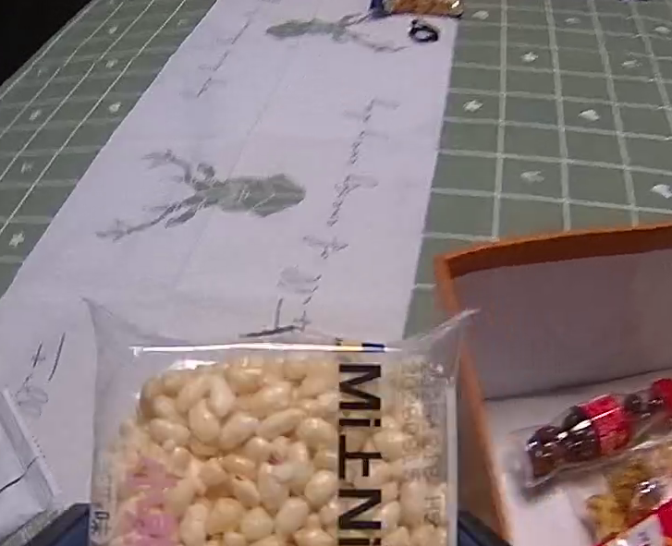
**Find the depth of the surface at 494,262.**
Around 29.3 cm.

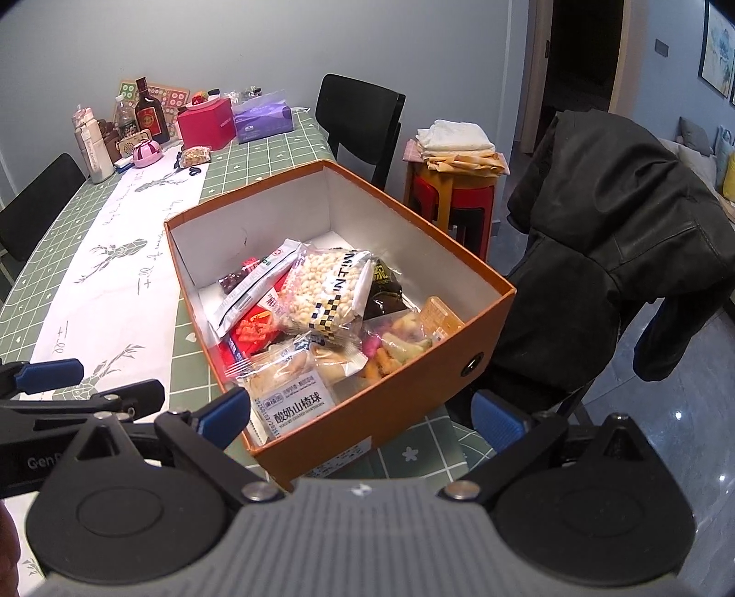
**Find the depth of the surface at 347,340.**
Around 29.2 cm.

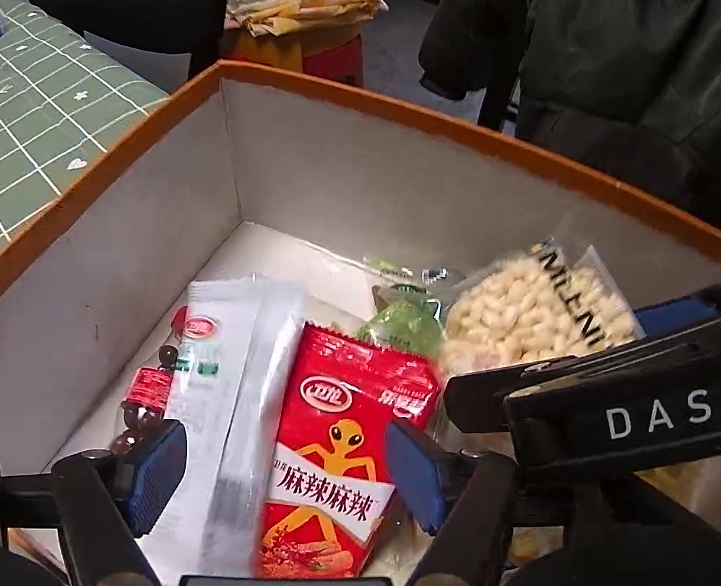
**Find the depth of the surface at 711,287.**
Around 17.7 cm.

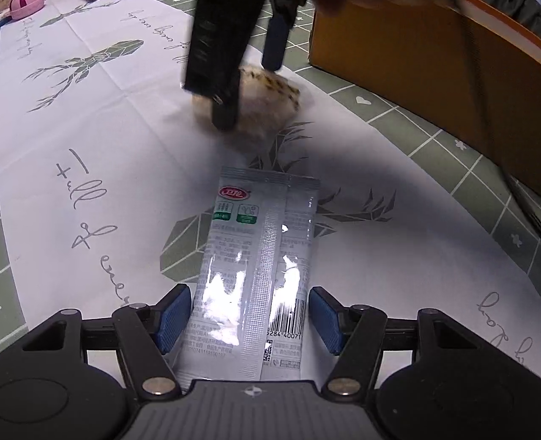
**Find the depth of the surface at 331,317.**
Around 11.8 cm.

